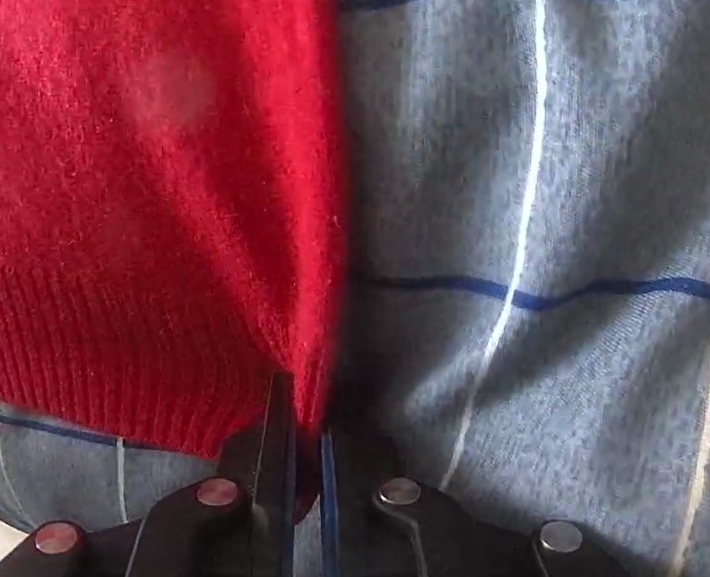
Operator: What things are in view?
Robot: A red knitted garment with a ribbed edge, a grey-blue fabric with white and blue lines, and the black gripper jaws are in view.
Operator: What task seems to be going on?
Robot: The gripper seems to be handling a piece of clothing, perhaps to fold or move it.
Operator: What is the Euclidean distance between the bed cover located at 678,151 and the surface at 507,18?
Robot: It's about 3.4 cm.
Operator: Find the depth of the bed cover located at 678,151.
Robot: Approximately 6.6 cm.
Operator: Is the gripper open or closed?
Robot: The gripper looks nearly closed, with only a narrow gap between its jaws.
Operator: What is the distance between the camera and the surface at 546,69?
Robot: 7.1 cm.
